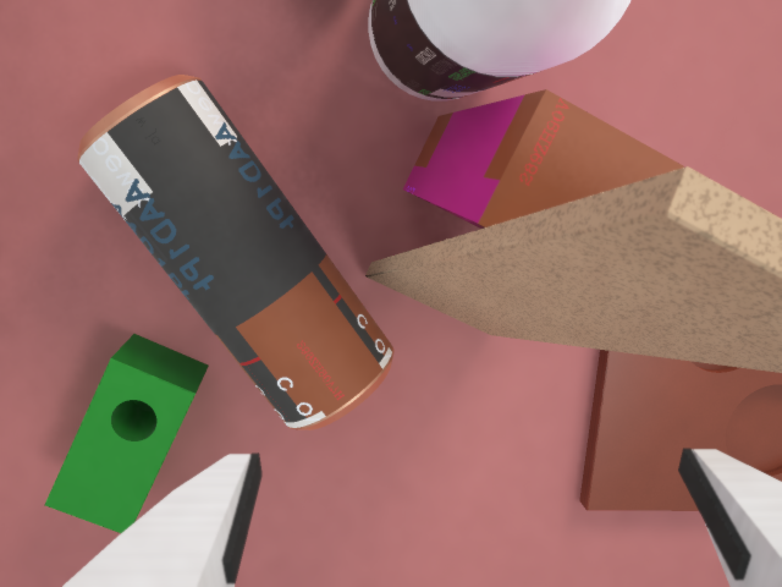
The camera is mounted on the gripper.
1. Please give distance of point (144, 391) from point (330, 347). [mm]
About 75 millimetres
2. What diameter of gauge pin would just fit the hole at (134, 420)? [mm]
About 17 millimetres
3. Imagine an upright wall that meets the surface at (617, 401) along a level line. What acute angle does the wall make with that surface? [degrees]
About 90°
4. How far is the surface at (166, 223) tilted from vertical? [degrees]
About 67°
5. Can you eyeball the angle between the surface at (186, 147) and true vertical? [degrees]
About 66°
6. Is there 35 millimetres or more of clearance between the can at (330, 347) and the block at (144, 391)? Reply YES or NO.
NO
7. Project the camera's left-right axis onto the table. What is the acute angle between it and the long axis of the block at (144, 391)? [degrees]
About 63°
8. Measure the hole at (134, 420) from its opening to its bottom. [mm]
About 31 millimetres
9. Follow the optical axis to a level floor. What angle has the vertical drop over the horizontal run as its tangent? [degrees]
About 76°
